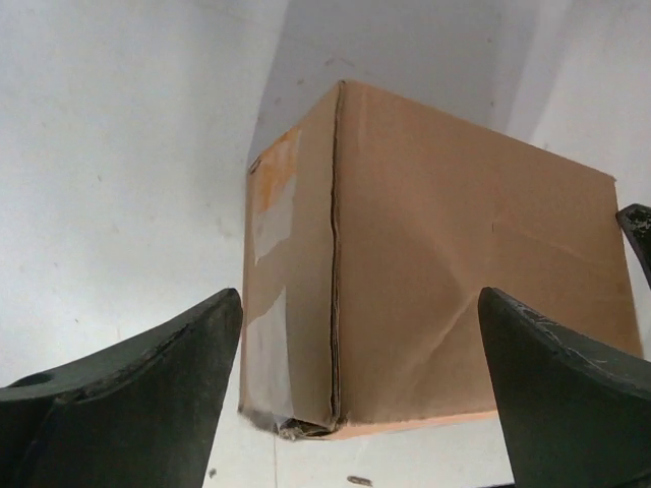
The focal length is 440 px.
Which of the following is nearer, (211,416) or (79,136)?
(211,416)

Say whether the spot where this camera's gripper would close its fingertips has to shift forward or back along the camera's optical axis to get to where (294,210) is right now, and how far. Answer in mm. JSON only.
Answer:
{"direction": "forward", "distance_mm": 22}

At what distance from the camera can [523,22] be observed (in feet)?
0.870

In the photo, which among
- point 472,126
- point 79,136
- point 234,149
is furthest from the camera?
point 234,149

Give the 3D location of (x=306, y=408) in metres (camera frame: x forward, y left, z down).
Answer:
(0.144, 0.006, 0.054)

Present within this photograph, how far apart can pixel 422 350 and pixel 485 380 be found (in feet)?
0.105

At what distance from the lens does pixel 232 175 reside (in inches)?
9.05

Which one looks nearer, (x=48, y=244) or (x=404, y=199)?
(x=404, y=199)

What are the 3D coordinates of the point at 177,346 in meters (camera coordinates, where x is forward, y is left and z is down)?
(0.101, 0.033, 0.023)

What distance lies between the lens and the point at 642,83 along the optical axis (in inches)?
12.82

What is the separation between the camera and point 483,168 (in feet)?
0.575

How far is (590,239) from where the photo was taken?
202 millimetres

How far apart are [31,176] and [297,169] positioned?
0.117 m

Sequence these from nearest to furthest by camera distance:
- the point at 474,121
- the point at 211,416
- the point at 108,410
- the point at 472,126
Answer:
the point at 108,410, the point at 211,416, the point at 472,126, the point at 474,121

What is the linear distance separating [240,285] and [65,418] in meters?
0.187

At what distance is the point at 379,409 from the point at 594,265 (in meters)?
0.136

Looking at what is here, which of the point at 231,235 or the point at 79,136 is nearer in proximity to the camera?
the point at 79,136

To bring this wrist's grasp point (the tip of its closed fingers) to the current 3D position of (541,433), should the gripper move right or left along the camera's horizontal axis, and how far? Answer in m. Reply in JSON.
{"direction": "right", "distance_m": 0.036}

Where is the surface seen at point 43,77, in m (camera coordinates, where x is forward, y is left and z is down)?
(0.188, 0.114, -0.068)

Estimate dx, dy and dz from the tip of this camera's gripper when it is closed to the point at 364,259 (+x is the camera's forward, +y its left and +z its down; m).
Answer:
(-0.007, -0.001, -0.013)

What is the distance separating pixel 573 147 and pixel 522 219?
0.185 meters

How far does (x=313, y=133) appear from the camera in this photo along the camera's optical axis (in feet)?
0.538

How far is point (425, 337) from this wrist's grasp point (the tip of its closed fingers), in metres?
0.027

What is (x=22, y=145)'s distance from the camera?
0.633 ft

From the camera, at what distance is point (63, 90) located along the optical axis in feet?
0.629

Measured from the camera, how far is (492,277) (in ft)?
0.548

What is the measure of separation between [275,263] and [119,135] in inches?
3.65
